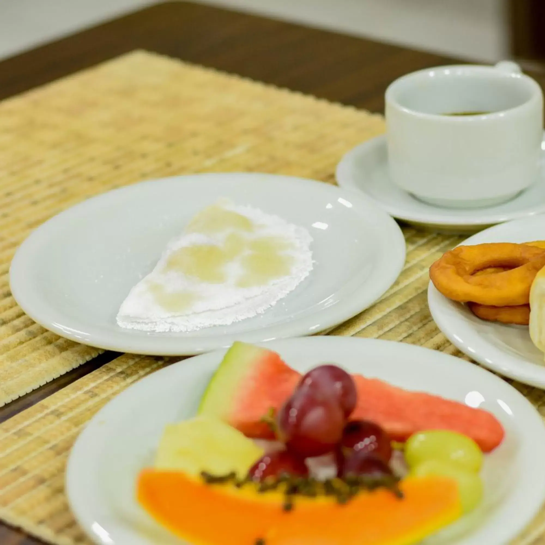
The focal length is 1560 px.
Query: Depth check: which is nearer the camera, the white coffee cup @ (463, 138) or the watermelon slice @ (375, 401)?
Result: The watermelon slice.
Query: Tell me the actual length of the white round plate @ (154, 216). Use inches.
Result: 7.8 inches.
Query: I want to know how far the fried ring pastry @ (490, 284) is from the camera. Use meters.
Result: 0.714 meters.
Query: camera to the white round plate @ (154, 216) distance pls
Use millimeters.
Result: 837 millimeters.
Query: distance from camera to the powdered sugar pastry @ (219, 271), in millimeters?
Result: 767 millimeters.
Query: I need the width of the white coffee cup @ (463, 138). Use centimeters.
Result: 8.2 centimeters.
